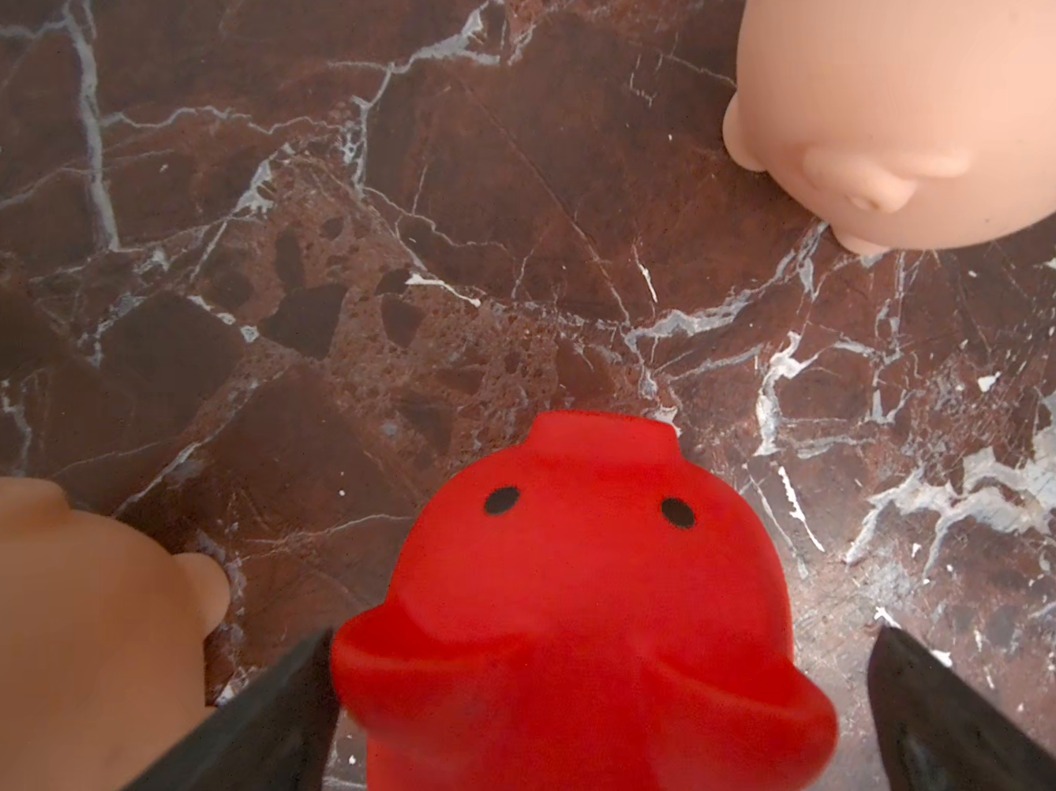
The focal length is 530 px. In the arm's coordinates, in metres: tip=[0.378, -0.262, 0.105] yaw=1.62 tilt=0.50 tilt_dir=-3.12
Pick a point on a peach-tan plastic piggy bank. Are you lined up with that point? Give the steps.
Peach-tan plastic piggy bank: at (960, 72)
Going straight down, the gripper lands at: (601, 658)
Offset right in the image ≈ 0.069 m
Offset up in the image ≈ 0.101 m
Image right, in the arm's axes = (cos(yaw), sin(yaw)) = (cos(1.62), sin(1.62)) = (-0.049, 0.999)
Image up, in the arm's axes = (-sin(yaw), cos(yaw)) = (-0.999, -0.049)
Move = offset right · image right + offset up · image up = 0.069 · (-0.049, 0.999) + 0.101 · (-0.999, -0.049) = (-0.104, 0.064) m
Goal = tip + move = (0.378, -0.262) + (-0.104, 0.064) = (0.274, -0.198) m
Distance to move = √((-0.104)² + 0.064²) = 0.122 m
Lined up (within 0.02 m)? 0.122 ≥ 0.02, so no
